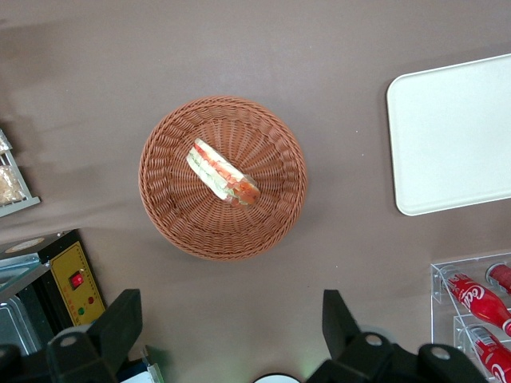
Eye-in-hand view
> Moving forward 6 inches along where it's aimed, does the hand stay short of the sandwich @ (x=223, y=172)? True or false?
true
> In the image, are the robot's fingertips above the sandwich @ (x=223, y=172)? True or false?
false
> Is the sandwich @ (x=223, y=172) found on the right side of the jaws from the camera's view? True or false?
false
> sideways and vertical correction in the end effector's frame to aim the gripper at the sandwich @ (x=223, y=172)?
1.5 inches to the left, 1.4 inches up
